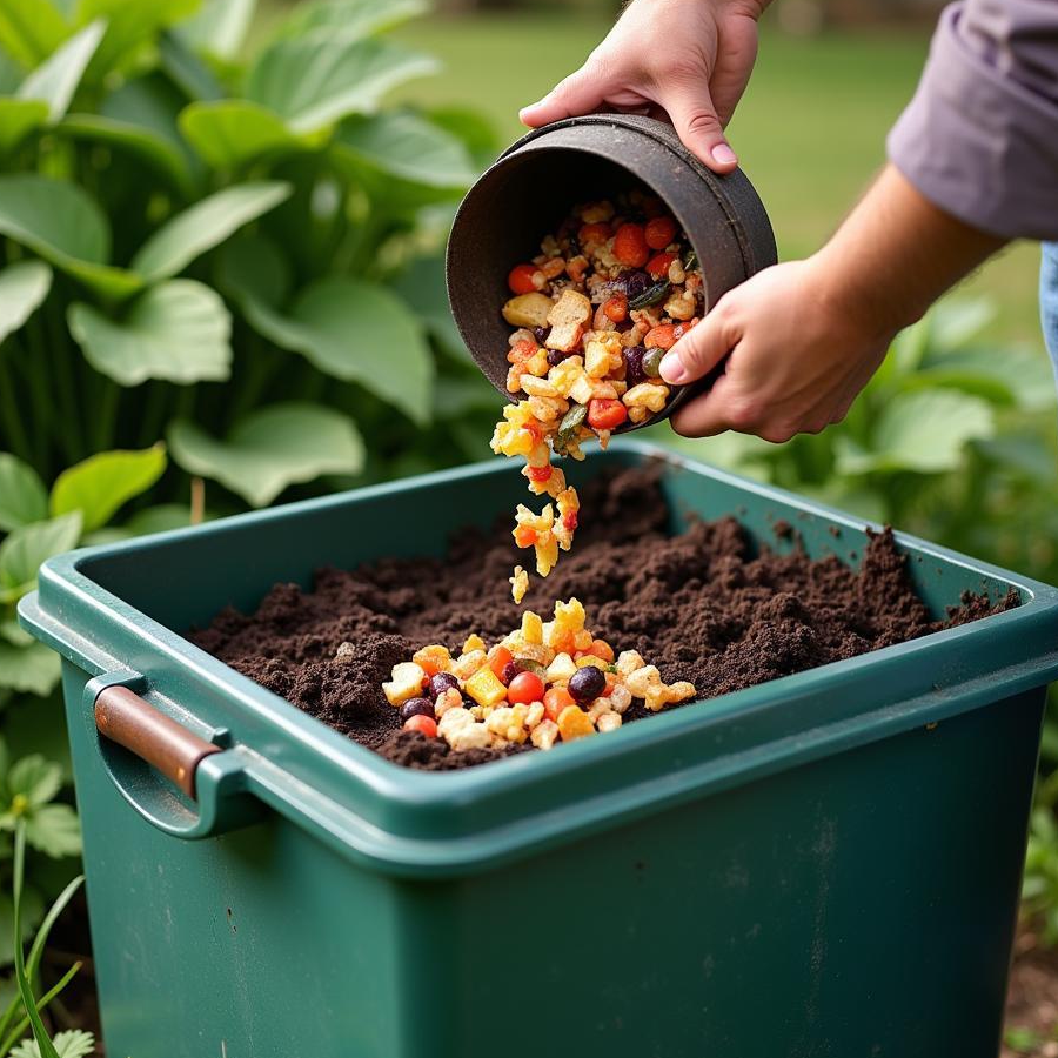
how wide the black cooking pot located at x=591, y=175 is? A rough figure will do. Use a full sentence.
The real width of the black cooking pot located at x=591, y=175 is roughly 16cm.

Which is further off, the bin rim or the black cooking pot located at x=591, y=175? Use a full sentence.
Of the bin rim and the black cooking pot located at x=591, y=175, the one farther from the camera is the black cooking pot.

